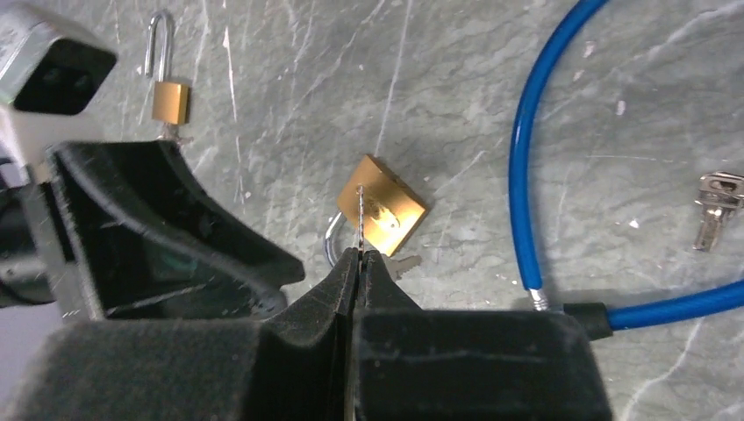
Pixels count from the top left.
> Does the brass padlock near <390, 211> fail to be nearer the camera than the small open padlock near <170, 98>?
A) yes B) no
B
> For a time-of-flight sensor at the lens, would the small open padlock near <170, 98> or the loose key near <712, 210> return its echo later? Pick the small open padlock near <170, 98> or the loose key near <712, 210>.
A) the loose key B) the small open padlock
B
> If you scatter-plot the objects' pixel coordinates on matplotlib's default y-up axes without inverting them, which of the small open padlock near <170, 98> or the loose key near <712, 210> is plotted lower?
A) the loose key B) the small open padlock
B
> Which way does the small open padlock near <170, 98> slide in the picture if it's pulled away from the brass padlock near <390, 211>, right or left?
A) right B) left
B
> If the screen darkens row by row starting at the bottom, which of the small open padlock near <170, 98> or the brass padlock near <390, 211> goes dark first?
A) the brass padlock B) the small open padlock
A
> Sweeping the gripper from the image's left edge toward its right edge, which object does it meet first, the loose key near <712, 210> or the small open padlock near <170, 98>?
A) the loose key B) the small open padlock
B
